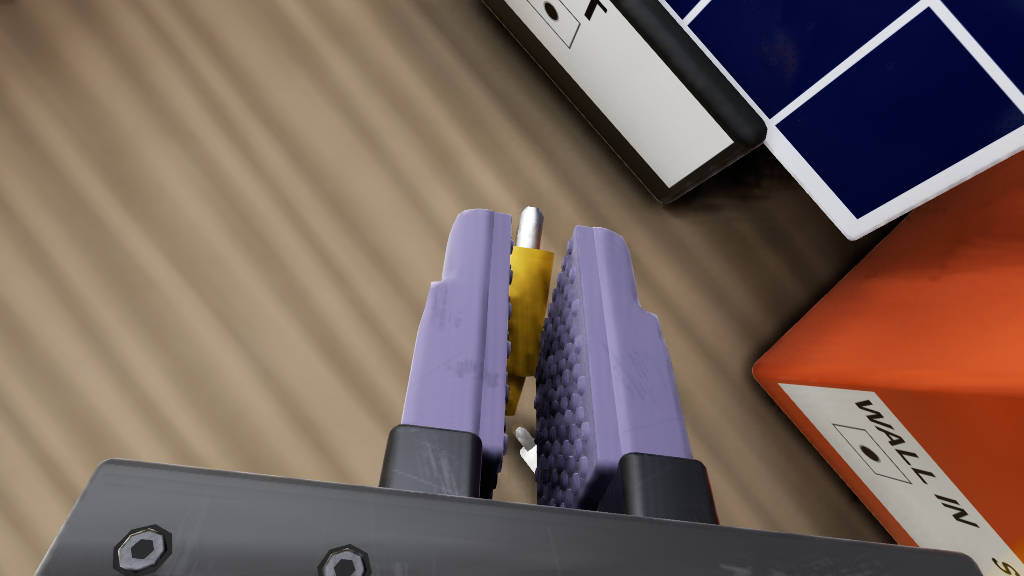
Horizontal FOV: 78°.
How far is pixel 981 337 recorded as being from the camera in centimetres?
16.1

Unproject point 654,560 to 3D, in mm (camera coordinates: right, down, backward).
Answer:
(14, 28, -65)

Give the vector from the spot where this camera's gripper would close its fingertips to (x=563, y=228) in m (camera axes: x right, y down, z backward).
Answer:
(0.018, -0.025, -0.129)

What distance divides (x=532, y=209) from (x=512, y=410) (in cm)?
4.3

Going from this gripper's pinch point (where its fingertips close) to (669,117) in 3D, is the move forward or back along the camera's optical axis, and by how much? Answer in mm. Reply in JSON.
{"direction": "forward", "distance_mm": 77}

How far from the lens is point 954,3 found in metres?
0.147

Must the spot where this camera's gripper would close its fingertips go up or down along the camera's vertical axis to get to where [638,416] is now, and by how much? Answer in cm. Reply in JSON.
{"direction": "down", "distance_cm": 1.7}

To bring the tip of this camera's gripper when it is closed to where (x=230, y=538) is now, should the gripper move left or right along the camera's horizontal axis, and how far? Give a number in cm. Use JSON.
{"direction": "left", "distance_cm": 2.9}

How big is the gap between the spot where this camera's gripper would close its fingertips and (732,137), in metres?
0.097

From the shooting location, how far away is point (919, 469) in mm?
198

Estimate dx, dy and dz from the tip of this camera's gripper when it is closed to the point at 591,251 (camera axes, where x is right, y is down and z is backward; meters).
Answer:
(0.012, -0.007, 0.018)

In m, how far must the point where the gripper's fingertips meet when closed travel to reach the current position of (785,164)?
0.104

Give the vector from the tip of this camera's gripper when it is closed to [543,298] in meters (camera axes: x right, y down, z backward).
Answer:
(0.004, 0.002, -0.004)

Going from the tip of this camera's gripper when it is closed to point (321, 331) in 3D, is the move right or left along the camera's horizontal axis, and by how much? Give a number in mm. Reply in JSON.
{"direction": "left", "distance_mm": 76}

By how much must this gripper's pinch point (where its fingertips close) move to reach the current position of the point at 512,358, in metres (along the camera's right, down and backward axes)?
(-0.003, 0.014, -0.002)

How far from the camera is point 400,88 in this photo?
25.8cm

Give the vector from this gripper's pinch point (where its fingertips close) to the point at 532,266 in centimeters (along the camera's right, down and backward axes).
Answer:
(0.2, -0.5, -0.2)

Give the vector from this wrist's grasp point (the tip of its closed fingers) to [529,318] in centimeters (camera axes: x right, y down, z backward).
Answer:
(0.1, 0.6, -0.2)
